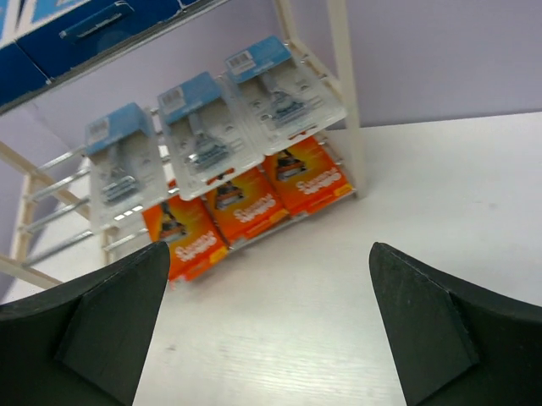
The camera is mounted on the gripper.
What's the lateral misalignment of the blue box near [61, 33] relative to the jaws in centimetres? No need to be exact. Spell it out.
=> left by fourteen centimetres
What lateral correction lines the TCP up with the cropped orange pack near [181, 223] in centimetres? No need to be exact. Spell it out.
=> left by fourteen centimetres
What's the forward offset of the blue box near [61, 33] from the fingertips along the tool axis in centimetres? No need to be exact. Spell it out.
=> sixteen centimetres
